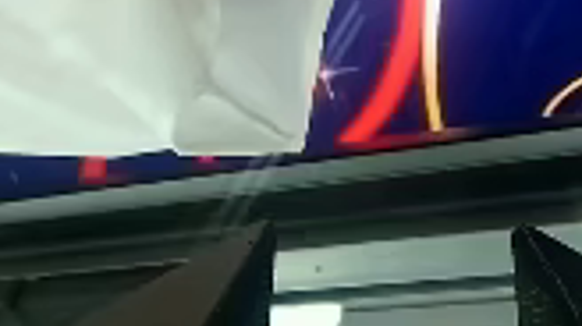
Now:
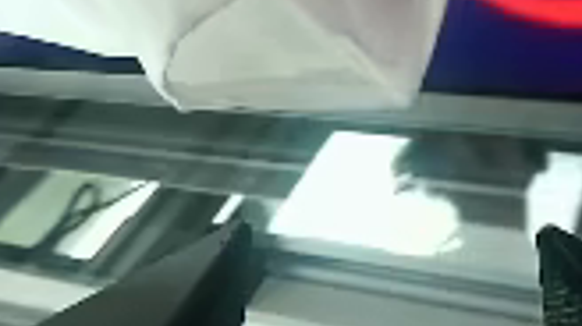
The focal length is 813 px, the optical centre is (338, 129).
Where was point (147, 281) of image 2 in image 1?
on the gripper
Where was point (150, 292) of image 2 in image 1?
on the gripper
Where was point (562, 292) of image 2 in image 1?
on the gripper
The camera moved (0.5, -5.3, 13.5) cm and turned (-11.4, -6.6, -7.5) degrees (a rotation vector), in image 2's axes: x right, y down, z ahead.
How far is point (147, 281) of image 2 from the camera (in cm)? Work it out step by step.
In image 1: it moves with the camera, so can't triangulate
Depth ≈ 13.2 cm
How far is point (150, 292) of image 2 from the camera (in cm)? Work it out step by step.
In image 1: it moves with the camera, so can't triangulate
Depth ≈ 12.7 cm
